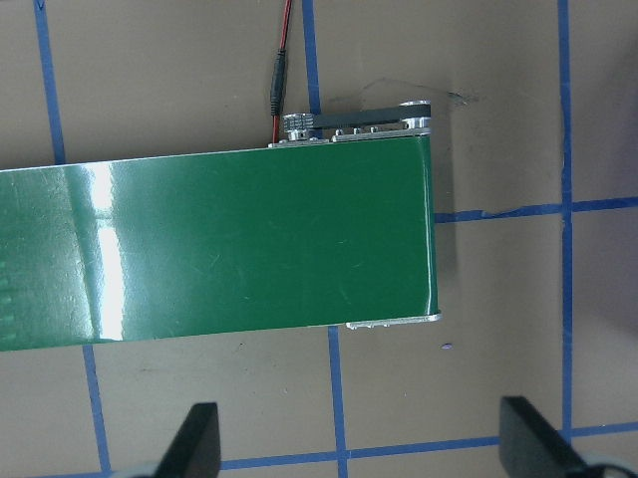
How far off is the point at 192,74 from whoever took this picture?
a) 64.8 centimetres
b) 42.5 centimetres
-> b
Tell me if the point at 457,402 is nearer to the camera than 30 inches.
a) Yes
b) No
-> a
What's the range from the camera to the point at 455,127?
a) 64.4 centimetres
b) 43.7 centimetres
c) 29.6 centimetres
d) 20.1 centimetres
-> b
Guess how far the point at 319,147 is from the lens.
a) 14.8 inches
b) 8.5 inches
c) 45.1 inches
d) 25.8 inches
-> a
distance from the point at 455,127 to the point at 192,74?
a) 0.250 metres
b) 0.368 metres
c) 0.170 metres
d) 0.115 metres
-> a
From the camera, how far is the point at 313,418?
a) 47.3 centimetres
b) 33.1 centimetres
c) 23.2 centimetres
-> a
